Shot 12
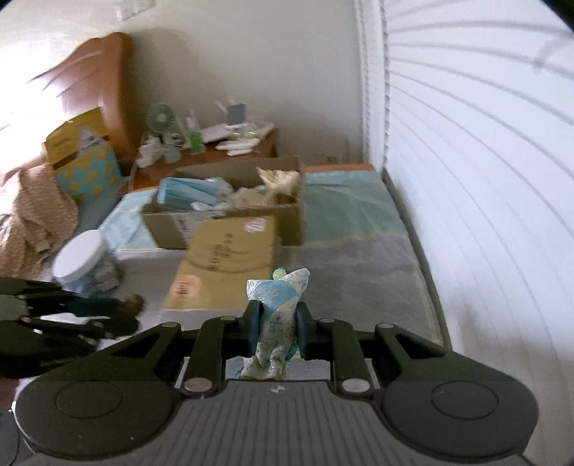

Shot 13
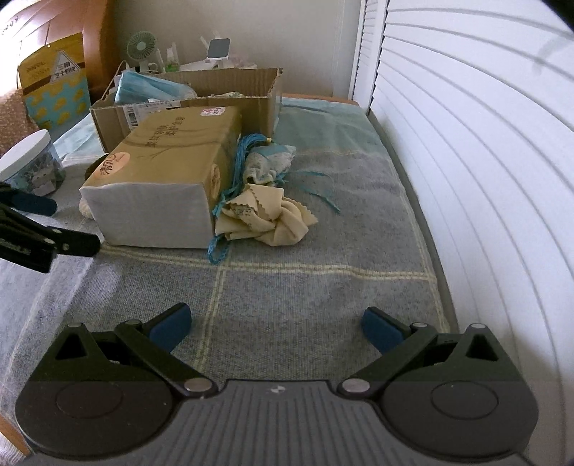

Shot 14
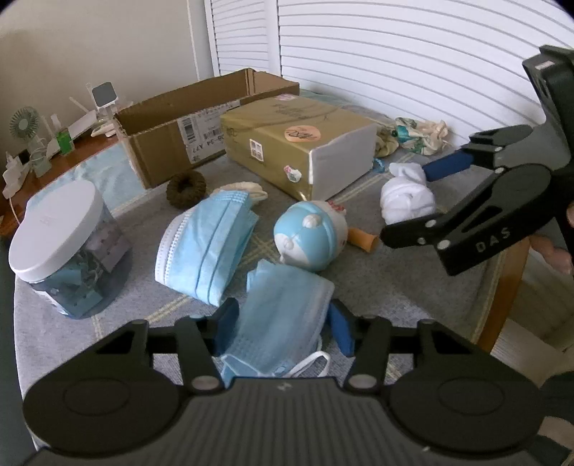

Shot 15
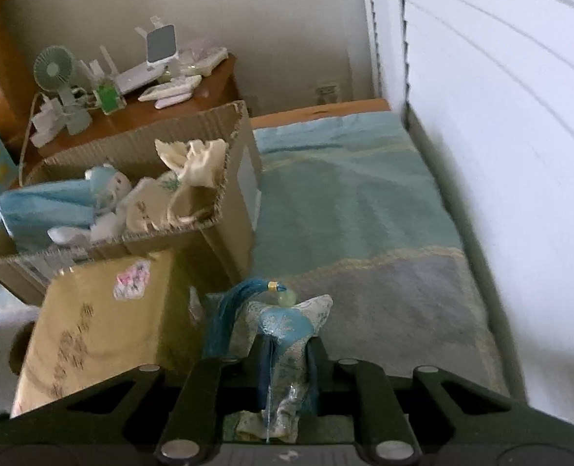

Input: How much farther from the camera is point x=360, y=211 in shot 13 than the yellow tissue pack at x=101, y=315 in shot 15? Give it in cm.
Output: 4.4 cm
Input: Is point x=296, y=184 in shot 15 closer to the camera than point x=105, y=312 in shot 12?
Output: no
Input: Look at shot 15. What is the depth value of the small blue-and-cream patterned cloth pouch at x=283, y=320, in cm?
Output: 12.8 cm
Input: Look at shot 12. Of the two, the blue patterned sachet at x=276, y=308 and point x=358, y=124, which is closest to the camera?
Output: the blue patterned sachet at x=276, y=308
